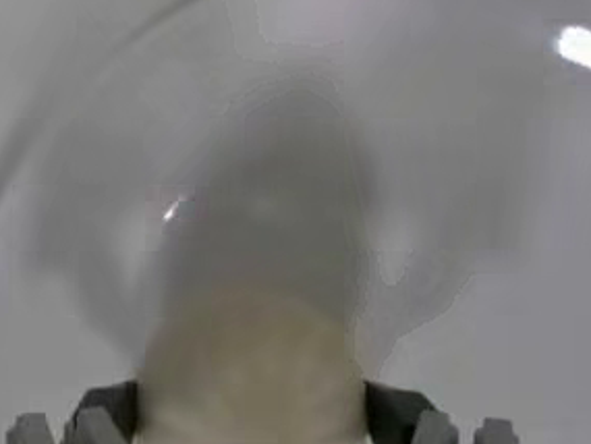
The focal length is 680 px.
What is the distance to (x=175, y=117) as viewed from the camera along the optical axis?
236 millimetres

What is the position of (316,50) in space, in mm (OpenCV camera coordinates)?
(6, -60, 242)

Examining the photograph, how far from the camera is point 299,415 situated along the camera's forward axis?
222 millimetres

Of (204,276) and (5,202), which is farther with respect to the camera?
(204,276)

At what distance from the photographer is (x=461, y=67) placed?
25.1 centimetres

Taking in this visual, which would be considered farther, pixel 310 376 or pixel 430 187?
pixel 430 187

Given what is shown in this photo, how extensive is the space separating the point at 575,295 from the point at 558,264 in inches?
0.53

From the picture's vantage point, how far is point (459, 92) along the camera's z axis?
0.253 metres

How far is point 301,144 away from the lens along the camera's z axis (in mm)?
249

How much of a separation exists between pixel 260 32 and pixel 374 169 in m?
0.064

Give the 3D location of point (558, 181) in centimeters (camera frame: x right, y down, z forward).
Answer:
(9.5, -1.5, 26.1)

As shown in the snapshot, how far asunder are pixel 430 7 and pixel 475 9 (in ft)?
0.053

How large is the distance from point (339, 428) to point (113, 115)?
12.9 centimetres

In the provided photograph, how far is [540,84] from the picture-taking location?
0.836 feet

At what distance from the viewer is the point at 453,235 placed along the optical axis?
25.9 centimetres

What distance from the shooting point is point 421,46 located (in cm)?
24.8

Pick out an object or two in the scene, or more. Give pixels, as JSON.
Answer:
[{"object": "steamed baozi", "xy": [251, 372]}]
